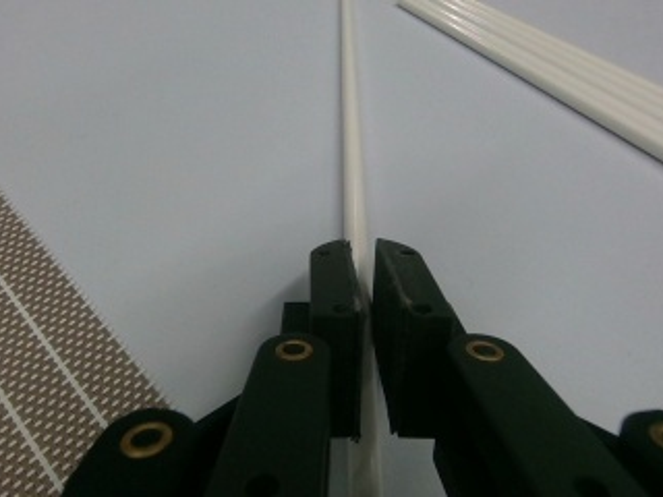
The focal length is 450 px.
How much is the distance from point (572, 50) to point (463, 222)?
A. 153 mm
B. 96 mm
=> B. 96 mm
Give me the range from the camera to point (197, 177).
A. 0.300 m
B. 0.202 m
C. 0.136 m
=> C. 0.136 m
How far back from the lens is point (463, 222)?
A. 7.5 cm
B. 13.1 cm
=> B. 13.1 cm
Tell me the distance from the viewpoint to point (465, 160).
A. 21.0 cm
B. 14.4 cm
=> B. 14.4 cm
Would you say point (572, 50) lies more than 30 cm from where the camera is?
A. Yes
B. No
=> B. No
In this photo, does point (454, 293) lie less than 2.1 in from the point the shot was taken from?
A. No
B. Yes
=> A. No
